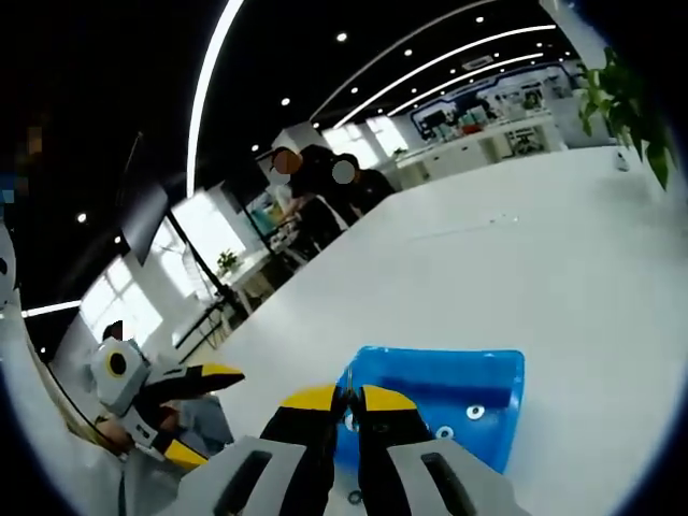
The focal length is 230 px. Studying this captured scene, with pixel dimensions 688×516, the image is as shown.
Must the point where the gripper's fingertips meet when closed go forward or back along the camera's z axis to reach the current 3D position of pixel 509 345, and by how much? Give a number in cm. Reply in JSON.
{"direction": "forward", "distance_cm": 6.3}

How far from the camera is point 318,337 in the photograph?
411 mm

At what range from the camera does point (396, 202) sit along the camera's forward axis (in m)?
0.992

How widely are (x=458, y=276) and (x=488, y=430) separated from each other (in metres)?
0.249

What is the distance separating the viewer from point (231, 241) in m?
3.860

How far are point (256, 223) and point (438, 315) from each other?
1878mm

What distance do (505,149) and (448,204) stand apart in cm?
353.2

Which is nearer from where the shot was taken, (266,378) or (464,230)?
(266,378)

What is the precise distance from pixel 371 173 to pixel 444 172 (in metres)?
1.056

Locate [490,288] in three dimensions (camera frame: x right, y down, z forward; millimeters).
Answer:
(199, 18, 270)

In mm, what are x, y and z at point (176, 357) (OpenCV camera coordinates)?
(-3118, 1507, 3120)

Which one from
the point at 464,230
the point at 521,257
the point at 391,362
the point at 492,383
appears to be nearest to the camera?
the point at 492,383

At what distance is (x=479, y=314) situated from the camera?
0.817ft

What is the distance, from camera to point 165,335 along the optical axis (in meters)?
3.017

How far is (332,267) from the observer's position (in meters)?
0.700

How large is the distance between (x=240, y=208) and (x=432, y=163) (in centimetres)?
209.6

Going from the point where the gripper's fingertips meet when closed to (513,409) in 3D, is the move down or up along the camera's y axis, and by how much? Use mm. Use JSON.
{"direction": "down", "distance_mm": 28}

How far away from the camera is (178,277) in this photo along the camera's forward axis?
10.596 ft

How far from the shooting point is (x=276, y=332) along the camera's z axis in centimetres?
52.2

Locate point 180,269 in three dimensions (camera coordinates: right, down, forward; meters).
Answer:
(-2.947, -0.107, 3.243)

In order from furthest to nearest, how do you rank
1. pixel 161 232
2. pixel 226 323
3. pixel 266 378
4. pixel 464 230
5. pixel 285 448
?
pixel 161 232 → pixel 226 323 → pixel 464 230 → pixel 266 378 → pixel 285 448

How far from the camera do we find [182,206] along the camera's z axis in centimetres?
328.1

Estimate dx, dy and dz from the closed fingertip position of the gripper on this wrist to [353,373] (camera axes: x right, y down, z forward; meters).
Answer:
(0.002, 0.040, 0.095)

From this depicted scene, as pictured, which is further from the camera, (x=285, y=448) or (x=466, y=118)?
(x=466, y=118)

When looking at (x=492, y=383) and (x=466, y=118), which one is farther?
(x=466, y=118)

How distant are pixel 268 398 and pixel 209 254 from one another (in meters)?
4.097

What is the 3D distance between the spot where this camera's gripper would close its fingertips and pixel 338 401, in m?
0.040
